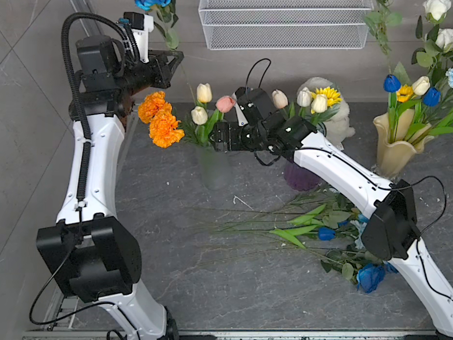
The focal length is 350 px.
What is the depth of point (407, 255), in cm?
62.0
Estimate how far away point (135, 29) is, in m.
0.661
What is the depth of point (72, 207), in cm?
46.3
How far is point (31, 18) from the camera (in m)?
0.801
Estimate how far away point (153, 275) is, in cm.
86.5
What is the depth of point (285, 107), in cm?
85.0
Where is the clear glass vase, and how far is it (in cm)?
(217, 168), 104.4 cm
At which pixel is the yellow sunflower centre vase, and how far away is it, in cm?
(334, 97), 85.1 cm
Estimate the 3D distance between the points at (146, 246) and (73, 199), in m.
0.488
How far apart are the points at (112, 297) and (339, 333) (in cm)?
51.0
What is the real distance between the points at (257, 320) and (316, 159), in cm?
42.4
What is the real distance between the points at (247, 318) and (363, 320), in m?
0.261
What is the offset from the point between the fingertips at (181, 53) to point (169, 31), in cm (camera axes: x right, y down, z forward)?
-1.3, -3.6, -4.3
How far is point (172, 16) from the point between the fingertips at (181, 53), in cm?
8.2
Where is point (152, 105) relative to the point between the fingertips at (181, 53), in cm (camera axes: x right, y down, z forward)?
-5.2, 11.7, -3.2
